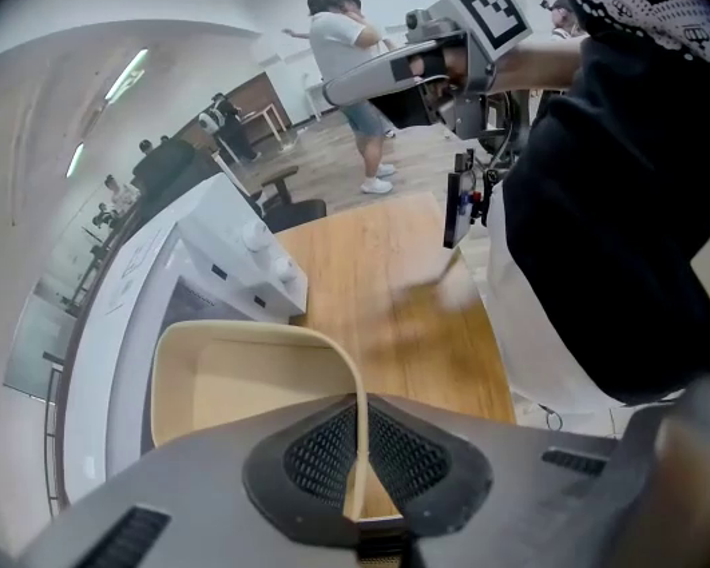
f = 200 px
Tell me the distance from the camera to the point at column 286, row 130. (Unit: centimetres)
385 cm.
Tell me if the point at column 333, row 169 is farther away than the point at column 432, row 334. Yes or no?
yes
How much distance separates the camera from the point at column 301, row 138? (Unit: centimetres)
329 cm, roughly.
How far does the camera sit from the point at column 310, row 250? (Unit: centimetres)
Close to 46 cm.
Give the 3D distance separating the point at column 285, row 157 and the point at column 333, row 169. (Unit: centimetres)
Looks like 137 cm.
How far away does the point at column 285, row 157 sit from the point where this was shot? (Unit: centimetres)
Approximately 296 cm.
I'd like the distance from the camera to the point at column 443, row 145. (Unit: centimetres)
Its depth is about 192 cm.
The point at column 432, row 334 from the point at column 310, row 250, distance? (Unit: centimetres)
I'd say 31 cm.
